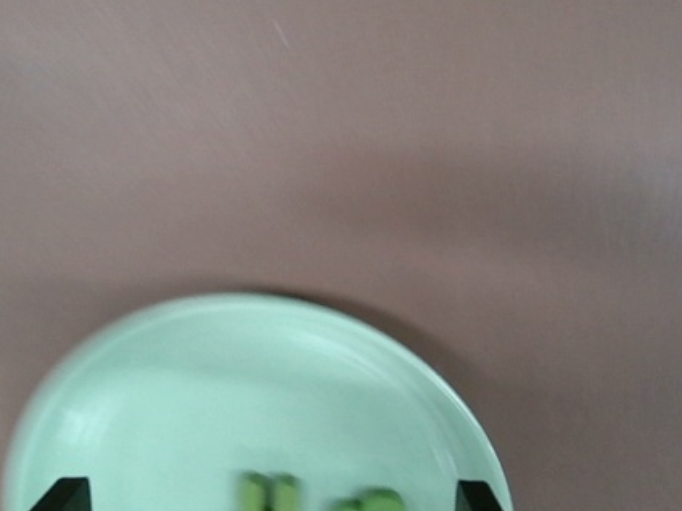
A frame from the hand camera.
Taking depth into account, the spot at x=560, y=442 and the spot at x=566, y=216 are 9.2 centimeters apart.
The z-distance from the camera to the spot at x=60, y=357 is 25.6 centimeters.
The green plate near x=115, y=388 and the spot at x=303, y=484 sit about 8.7 centimeters from each other.
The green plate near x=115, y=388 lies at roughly 24.6 centimeters from the camera.
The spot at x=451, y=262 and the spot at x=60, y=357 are 16.6 centimeters apart.
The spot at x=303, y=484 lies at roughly 25.7 centimeters from the camera.
